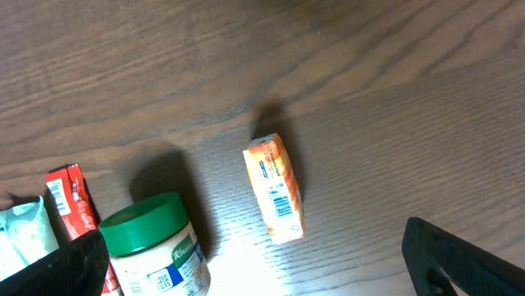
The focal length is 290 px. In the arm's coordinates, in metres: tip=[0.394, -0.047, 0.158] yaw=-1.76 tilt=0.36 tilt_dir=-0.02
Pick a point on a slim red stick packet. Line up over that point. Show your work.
Slim red stick packet: at (64, 179)
Going straight down, the gripper lands at: (258, 180)
Error right in the image ≈ -0.180 m
Error up in the image ≈ -0.013 m
Image right, in the arm's axes = (cos(yaw), sin(yaw)) = (cos(-1.76), sin(-1.76)) = (-0.188, -0.982)
Image up, in the arm's axes = (-sin(yaw), cos(yaw)) = (0.982, -0.188)
Move = error right × image right + error up × image up = -0.180 × (-0.188, -0.982) + (-0.013) × (0.982, -0.188) = (0.021, 0.179) m
Target = tip + move = (0.394, -0.047) + (0.021, 0.179) = (0.415, 0.132) m
Distance to move = √(0.021² + 0.179²) = 0.180 m
Lined up before moving (within 0.02 m)? 0.180 ≥ 0.02, so no
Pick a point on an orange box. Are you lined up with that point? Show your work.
Orange box: at (269, 167)
Going straight down, the gripper lands at: (258, 180)
Error right in the image ≈ 0.008 m
Error up in the image ≈ 0.010 m
Image right, in the arm's axes = (cos(yaw), sin(yaw)) = (cos(-1.76), sin(-1.76)) = (-0.188, -0.982)
Image up, in the arm's axes = (-sin(yaw), cos(yaw)) = (0.982, -0.188)
Move = error right × image right + error up × image up = 0.008 × (-0.188, -0.982) + 0.010 × (0.982, -0.188) = (0.008, -0.010) m
Target = tip + move = (0.394, -0.047) + (0.008, -0.010) = (0.402, -0.057) m
Distance to move = √(0.008² + (-0.010)²) = 0.013 m
Lined up (within 0.02 m)? 0.013 < 0.02, so yes
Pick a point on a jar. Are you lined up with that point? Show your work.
Jar: at (156, 256)
Going straight down, the gripper lands at: (258, 180)
Error right in the image ≈ -0.072 m
Error up in the image ≈ -0.055 m
Image right, in the arm's axes = (cos(yaw), sin(yaw)) = (cos(-1.76), sin(-1.76)) = (-0.188, -0.982)
Image up, in the arm's axes = (-sin(yaw), cos(yaw)) = (0.982, -0.188)
Move = error right × image right + error up × image up = -0.072 × (-0.188, -0.982) + (-0.055) × (0.982, -0.188) = (-0.040, 0.081) m
Target = tip + move = (0.394, -0.047) + (-0.040, 0.081) = (0.354, 0.034) m
Distance to move = √((-0.040)² + 0.081²) = 0.090 m
Lined up (within 0.02 m)? 0.090 ≥ 0.02, so no
